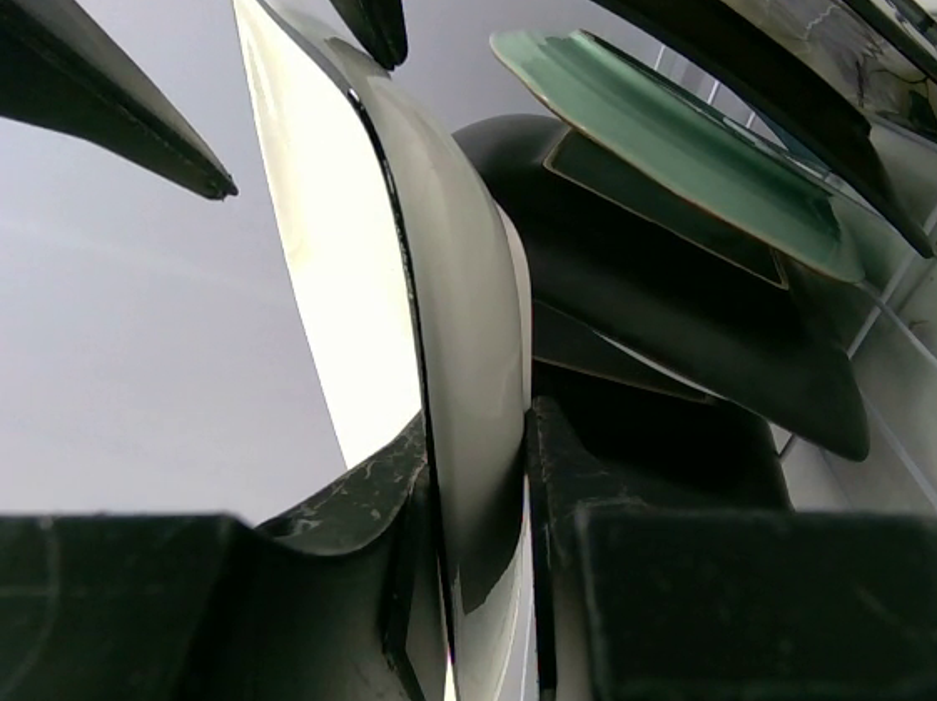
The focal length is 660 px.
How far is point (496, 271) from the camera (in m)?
0.113
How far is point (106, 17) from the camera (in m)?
0.396
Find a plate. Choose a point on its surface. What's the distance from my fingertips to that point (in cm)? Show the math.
Where the fingertips would meet: pixel (498, 409), depth ≈ 14.9 cm
Plate: pixel (618, 102), depth ≈ 22.9 cm
Forward = object depth − fingertip depth = 22.9 − 14.9 = 8.0 cm
Right of the fingertips ≈ 3.9 cm
Down from the fingertips ≈ -9.8 cm
Straight-line distance = √(forward² + right² + down²) = √(8.0² + 3.9² + (-9.8)²) = 13.2 cm
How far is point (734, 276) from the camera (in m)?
0.234
